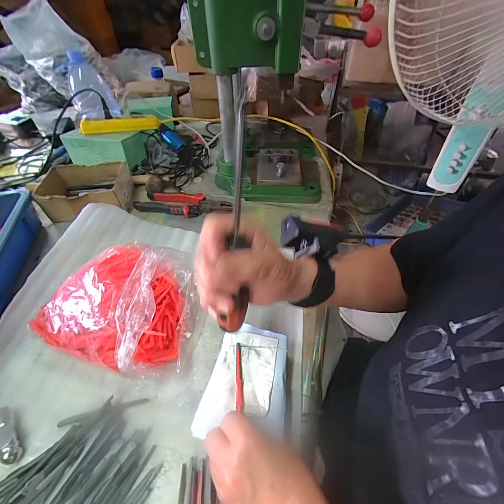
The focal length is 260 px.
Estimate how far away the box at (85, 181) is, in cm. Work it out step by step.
Edges: (33, 198), (132, 181)
True size ≈ 22.3 cm
Apparent size = √((132 − 33)² + (198 − 181)²) = 100 px
Depth = focal length × true size / apparent size = 260 × 22.3 / 100 = 58.0 cm
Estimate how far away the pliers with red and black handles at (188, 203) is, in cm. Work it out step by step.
Edges: (133, 203), (232, 207)
True size ≈ 21.9 cm
Apparent size = √((232 − 133)² + (207 − 203)²) = 99 px
Depth = focal length × true size / apparent size = 260 × 21.9 / 99 = 57.5 cm
